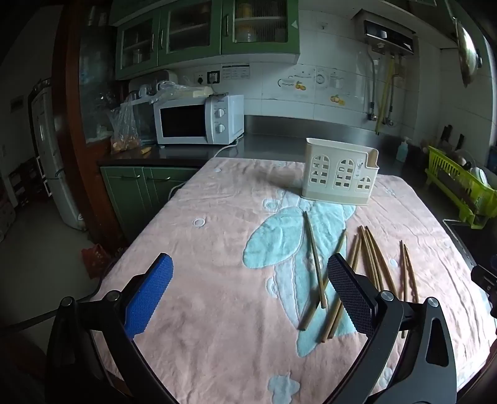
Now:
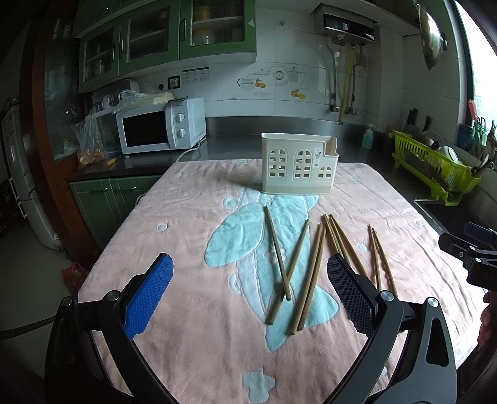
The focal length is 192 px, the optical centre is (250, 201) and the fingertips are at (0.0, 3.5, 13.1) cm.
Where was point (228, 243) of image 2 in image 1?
[268, 245]
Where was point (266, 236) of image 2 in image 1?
[304, 242]
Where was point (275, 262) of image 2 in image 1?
[312, 269]
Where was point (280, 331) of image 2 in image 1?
[311, 337]
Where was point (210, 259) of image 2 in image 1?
[249, 259]
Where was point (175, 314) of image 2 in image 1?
[208, 312]
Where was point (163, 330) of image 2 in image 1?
[195, 327]
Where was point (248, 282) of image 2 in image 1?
[285, 286]
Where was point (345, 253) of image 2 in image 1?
[378, 267]
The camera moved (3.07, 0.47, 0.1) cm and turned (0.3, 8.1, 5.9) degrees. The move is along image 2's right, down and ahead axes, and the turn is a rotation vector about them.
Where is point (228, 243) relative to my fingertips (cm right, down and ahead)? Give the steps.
Same point in image 1: (268, 245)
Lens distortion: too large to triangulate
Depth by eye: about 33.9 cm
Right of the camera: about -3.9 cm
Down from the camera: about 7.6 cm
Offset = (right, down, depth) - fingertips = (-3.9, 7.6, 33.9) - (0.0, 3.5, 13.1) = (-3.9, 4.1, 20.8) cm
Would the fingertips close on that exact spot? no
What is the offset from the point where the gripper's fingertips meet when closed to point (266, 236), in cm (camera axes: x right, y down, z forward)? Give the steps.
Same point in image 1: (304, 242)
Lens distortion: too large to triangulate
Depth by eye: about 35.4 cm
Right of the camera: about 3.0 cm
Down from the camera: about 6.7 cm
Offset = (right, down, depth) - fingertips = (3.0, 6.7, 35.4) - (0.0, 3.5, 13.1) = (3.0, 3.2, 22.3) cm
Would the fingertips close on that exact spot? no
